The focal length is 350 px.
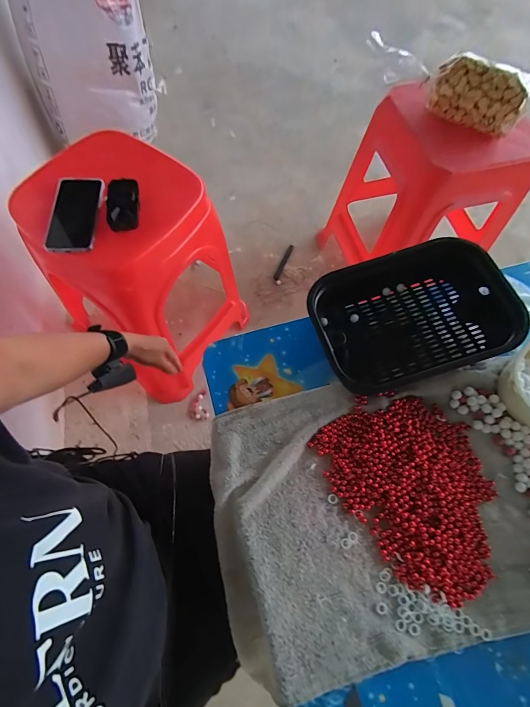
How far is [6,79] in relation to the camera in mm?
1166

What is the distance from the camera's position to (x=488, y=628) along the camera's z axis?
0.365 metres

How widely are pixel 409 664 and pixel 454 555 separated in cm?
12.7

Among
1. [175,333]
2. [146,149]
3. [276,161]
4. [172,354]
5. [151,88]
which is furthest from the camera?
[276,161]

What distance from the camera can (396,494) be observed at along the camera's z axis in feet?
1.370

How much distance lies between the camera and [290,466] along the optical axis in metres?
0.438

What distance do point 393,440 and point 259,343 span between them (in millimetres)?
231

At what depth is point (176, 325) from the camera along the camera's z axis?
1.142 m

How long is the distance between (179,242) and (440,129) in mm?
610

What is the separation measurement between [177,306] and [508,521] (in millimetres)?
1049

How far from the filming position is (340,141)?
1.403m

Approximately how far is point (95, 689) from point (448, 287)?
60.1 centimetres

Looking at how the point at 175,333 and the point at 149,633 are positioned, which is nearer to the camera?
the point at 149,633

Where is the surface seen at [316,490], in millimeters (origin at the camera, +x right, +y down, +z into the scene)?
(65, 176, 429)

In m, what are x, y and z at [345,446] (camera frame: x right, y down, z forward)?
(0.105, 0.123, 0.446)

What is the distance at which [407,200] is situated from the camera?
78.8 centimetres

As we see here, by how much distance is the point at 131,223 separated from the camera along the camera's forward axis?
2.055 feet

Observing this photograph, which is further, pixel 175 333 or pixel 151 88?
pixel 151 88

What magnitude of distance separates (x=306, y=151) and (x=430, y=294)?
113.9cm

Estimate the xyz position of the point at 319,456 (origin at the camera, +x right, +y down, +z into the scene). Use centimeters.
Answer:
(7.2, 13.6, 44.5)

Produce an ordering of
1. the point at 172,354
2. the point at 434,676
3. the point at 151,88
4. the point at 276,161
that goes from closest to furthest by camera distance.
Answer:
the point at 434,676, the point at 172,354, the point at 151,88, the point at 276,161

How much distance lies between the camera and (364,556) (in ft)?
1.301

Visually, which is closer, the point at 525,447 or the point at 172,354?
the point at 525,447
